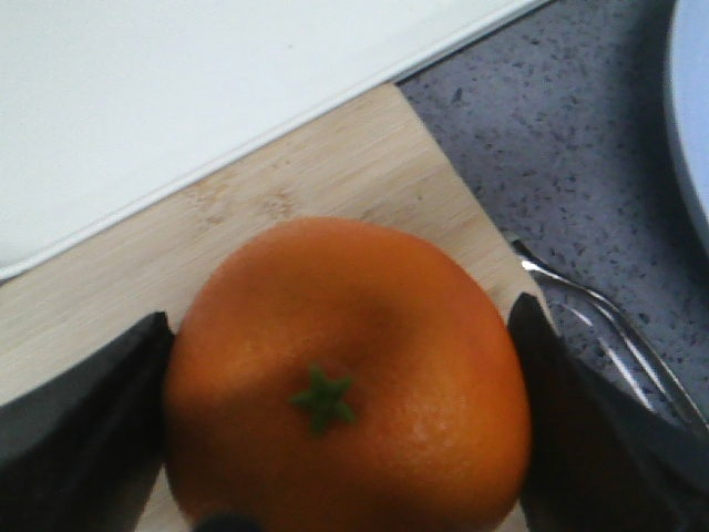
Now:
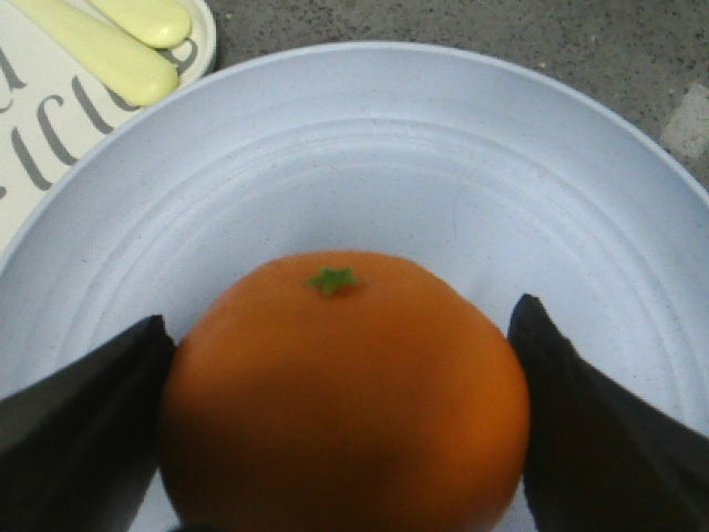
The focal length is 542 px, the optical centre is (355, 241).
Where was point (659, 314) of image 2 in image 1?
out of view
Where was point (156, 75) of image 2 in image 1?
out of view
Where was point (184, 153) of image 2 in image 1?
out of view
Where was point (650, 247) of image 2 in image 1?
out of view
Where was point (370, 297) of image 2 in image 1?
moved
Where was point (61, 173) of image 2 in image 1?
out of view
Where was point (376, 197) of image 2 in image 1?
out of view
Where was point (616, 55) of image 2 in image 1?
out of view
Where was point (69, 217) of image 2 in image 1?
out of view
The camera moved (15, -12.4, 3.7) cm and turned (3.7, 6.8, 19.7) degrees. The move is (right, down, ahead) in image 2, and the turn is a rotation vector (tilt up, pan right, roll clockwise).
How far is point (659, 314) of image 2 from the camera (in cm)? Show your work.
In image 1: out of view, so can't triangulate
Depth ≈ 16.5 cm
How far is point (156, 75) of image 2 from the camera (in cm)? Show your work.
In image 1: out of view, so can't triangulate
Depth ≈ 20.0 cm
